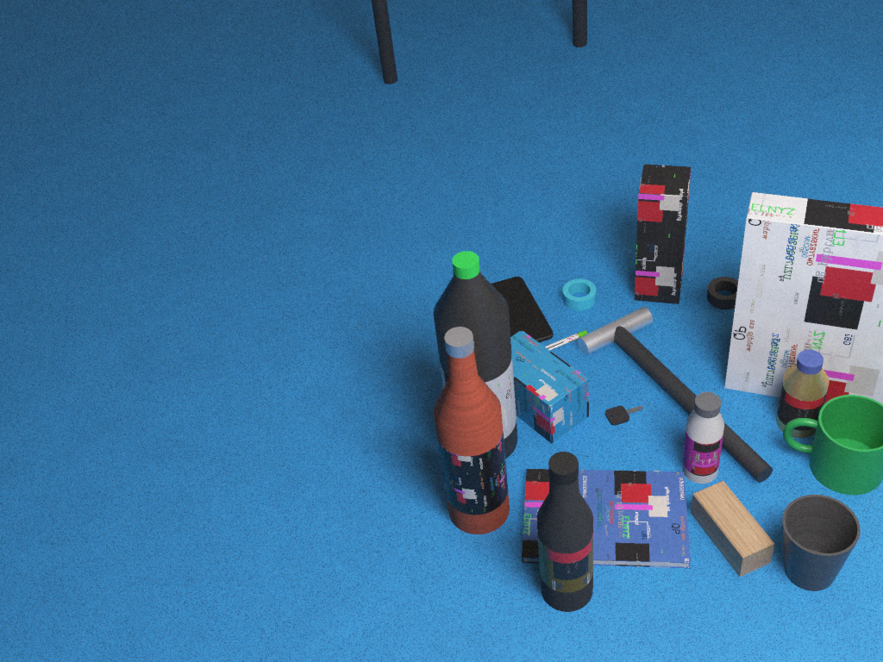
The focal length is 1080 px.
nearest pick (the key seen at (620, 415), the block seen at (732, 528))	The block.
the block seen at (732, 528)–the box seen at (661, 233) distance	44 cm.
lens-to-bottle seen at (803, 392) distance	131 cm.
farther one between the box seen at (661, 233) and the surface at (230, 253)	The surface at (230, 253).
more distant of the surface at (801, 439) / the surface at (562, 175)	The surface at (562, 175).
camera-to-surface at (495, 52) distance	213 cm.
the surface at (616, 221) camera range	171 cm.
